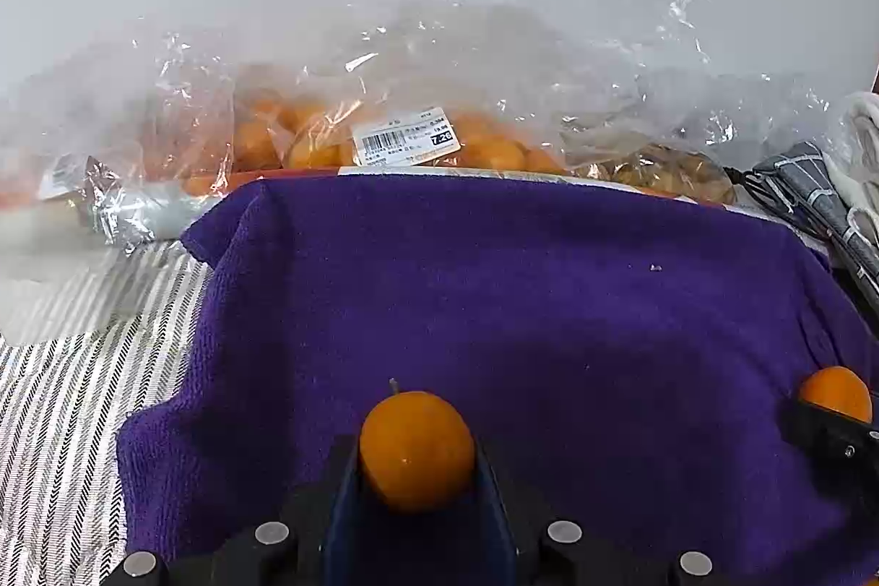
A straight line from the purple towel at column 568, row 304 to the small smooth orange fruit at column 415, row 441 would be eleven centimetres long.
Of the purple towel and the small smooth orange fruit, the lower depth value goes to the small smooth orange fruit.
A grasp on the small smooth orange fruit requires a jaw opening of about three centimetres.
